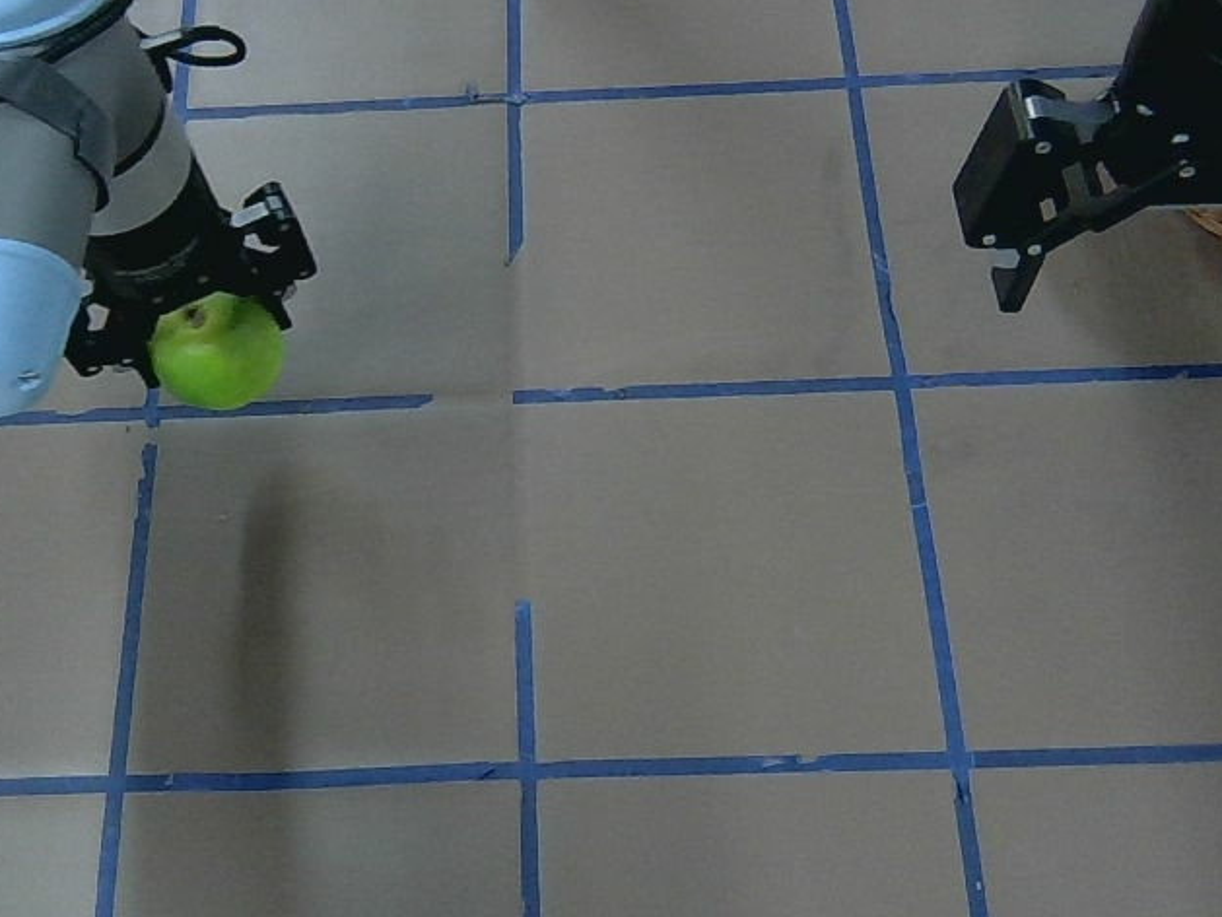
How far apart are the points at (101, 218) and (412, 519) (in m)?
0.313
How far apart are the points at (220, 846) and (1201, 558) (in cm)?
60.5
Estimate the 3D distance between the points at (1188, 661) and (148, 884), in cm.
61.4
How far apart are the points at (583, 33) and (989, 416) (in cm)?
40.1
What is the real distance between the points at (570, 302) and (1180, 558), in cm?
40.7
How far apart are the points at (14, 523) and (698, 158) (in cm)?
52.1
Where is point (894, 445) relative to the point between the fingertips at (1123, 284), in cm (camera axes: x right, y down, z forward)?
0.5, 7.0, 32.2
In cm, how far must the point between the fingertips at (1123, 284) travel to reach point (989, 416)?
33.6
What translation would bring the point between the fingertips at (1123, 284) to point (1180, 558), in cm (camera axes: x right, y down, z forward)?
16.5, 13.7, 28.0
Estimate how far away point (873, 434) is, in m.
0.861
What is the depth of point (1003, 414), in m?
0.862
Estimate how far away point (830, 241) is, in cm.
91.5
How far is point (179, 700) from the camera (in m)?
0.812
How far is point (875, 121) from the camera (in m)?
0.953
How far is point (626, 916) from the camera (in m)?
0.748
